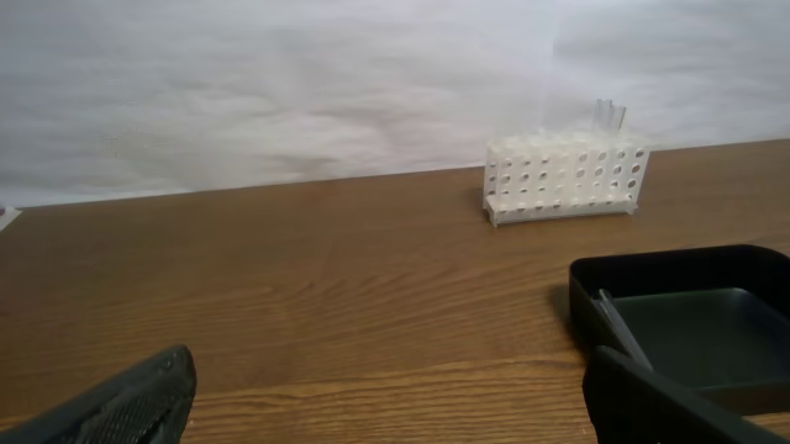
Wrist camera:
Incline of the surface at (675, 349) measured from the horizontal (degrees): 1
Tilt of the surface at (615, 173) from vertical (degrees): 0
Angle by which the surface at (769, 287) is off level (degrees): 75
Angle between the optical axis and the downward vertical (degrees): 60
